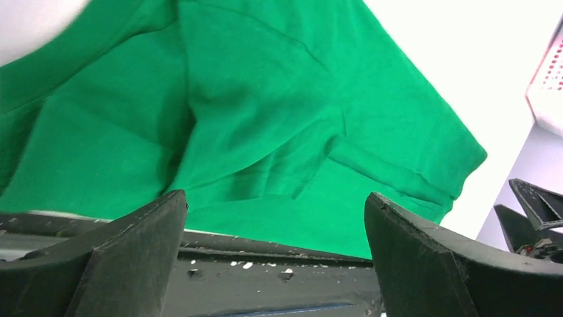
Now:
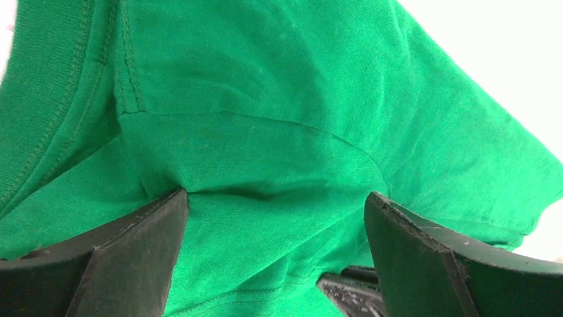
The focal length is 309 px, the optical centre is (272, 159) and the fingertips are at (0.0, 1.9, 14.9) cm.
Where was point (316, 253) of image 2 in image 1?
[292, 153]
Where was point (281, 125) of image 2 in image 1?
[274, 31]
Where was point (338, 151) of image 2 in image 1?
[309, 62]
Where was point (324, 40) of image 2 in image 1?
out of view
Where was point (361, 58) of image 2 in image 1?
out of view
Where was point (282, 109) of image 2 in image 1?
[274, 19]
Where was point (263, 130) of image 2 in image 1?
[264, 33]
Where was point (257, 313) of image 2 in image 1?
[251, 188]
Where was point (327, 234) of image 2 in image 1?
[300, 139]
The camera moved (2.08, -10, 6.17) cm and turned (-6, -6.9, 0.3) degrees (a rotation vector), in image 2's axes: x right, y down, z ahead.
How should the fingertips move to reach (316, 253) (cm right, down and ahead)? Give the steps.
In image 1: (292, 153)
Lens distortion: small
With the camera's turn undone = (292, 153) rotated by (6, 6.9, -0.3) degrees = (330, 120)
Disparity in y = 120 - 253 = -133 px
Pixels from centre = 120 - 159 = -39 px
Depth = (focal length * move down - pixels from centre * move ahead) / disparity = (309 * (-10) - (-39) * 6.17) / (-133) = (-3090 - (-240.63)) / (-133) = -2849.37 / (-133) = 21.4 cm
Right of the camera = (x - centre x) * depth / focal length = (316 - 272) * 21.4 / 309 = 3.0 cm
Down from the camera = (y - centre y) * depth / focal length = (253 - 159) * 21.4 / 309 = 6.5 cm
From the fingertips = (right, down, depth) - fingertips = (3.0, 6.5, 21.4) - (0.0, 1.9, 14.9) = (3.0, 4.6, 6.5) cm
Between the fingers? no
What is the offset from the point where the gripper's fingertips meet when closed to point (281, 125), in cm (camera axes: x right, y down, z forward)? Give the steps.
In image 1: (274, 31)
Lens distortion: small
With the camera's turn undone = (274, 31) rotated by (6, 6.9, -0.3) degrees = (312, -10)
Disparity in y = -10 - 125 = -135 px
Pixels from centre = -10 - 159 = -169 px
Depth = (focal length * move down - pixels from centre * move ahead) / disparity = (309 * (-10) - (-169) * 6.17) / (-135) = (-3090 - (-1042.73)) / (-135) = -2047.27 / (-135) = 15.2 cm
Right of the camera = (x - centre x) * depth / focal length = (281 - 272) * 15.2 / 309 = 0.4 cm
Down from the camera = (y - centre y) * depth / focal length = (125 - 159) * 15.2 / 309 = -1.7 cm
From the fingertips = (right, down, depth) - fingertips = (0.4, -1.7, 15.2) - (0.0, 1.9, 14.9) = (0.4, -3.6, 0.3) cm
Between the fingers? no
